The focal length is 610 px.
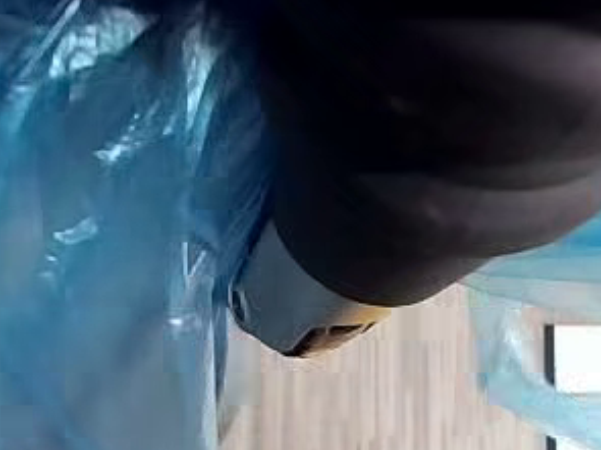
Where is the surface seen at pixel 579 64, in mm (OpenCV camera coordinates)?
(26, -15, 59)

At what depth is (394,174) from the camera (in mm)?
78

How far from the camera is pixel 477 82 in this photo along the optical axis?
0.062 m

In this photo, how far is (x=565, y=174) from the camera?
0.075m

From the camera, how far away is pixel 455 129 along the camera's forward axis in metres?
0.067

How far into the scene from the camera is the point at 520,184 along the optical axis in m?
0.076

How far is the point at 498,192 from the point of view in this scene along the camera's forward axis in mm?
77

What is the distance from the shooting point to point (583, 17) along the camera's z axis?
2.23 inches

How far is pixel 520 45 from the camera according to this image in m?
0.059

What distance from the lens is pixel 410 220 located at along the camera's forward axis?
0.265 ft

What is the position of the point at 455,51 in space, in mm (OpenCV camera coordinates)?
(15, -17, 60)
